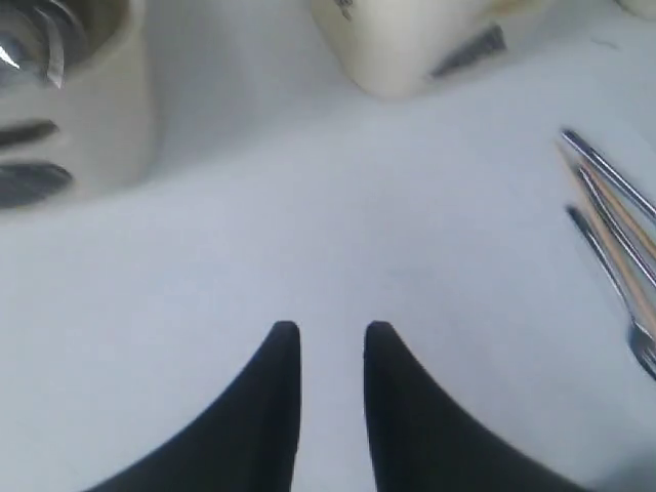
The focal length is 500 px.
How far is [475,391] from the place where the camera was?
34.1cm

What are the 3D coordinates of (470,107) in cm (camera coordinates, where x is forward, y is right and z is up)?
(43.7, 12.5, 10.0)

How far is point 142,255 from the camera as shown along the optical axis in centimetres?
35.0

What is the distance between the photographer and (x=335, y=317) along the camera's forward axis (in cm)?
34.9

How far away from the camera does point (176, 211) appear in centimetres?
36.6

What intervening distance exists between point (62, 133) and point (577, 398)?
0.359 metres

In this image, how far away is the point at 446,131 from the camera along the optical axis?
0.424 m

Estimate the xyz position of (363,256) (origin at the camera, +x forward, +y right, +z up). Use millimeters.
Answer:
(370, 27, -25)

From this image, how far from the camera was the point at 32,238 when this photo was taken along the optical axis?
0.345 m

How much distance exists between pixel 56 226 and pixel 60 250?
19 millimetres

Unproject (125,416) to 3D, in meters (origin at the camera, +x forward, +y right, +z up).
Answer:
(0.308, -0.121, -0.117)

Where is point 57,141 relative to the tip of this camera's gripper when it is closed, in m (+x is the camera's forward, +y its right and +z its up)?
(0.145, -0.141, 0.074)

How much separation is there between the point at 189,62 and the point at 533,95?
300mm

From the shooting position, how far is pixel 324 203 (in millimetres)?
383

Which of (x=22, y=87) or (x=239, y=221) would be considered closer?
(x=22, y=87)

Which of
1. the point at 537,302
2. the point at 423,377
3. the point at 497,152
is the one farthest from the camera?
the point at 497,152

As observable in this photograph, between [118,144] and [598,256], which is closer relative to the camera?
[118,144]

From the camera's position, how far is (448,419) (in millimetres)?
77

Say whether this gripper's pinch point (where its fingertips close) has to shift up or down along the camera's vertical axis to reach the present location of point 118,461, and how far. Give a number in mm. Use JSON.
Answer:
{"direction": "down", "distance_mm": 107}

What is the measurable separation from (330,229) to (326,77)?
0.459 ft

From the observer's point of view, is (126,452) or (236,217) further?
(236,217)

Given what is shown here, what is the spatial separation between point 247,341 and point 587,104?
0.363m

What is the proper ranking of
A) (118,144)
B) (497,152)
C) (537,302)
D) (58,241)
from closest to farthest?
(118,144) < (58,241) < (537,302) < (497,152)

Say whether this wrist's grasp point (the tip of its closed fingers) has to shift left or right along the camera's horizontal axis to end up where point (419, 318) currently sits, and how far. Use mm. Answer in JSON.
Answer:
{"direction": "right", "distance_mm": 64}

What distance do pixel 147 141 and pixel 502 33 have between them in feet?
0.874

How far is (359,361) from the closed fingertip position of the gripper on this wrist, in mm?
229

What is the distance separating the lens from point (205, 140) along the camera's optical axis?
0.392m
